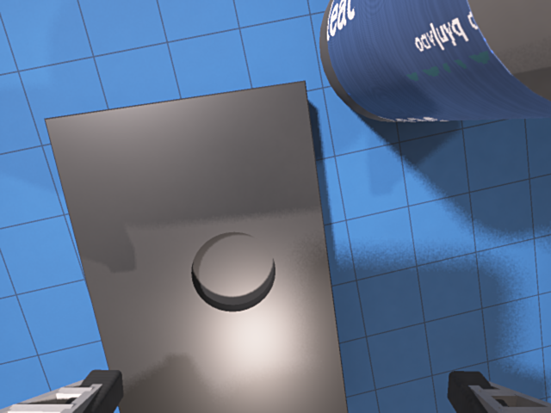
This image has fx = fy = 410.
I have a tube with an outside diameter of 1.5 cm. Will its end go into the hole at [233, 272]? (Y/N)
Y
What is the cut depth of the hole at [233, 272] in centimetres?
0.7
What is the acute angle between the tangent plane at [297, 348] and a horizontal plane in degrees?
0
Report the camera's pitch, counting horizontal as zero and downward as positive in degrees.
78
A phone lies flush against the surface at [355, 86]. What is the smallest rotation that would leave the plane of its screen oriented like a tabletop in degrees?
90
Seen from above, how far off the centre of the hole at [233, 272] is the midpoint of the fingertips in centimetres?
2.2
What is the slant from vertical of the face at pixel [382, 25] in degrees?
0
